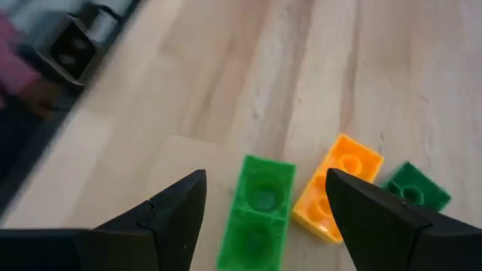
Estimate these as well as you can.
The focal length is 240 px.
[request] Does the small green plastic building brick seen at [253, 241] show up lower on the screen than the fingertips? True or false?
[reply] True.
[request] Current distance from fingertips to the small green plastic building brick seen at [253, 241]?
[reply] Approx. 42 mm.
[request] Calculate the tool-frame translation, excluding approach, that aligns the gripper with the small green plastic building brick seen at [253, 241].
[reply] Left: 4 mm, down: 42 mm.
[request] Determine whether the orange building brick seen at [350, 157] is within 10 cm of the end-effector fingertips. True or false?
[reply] True.
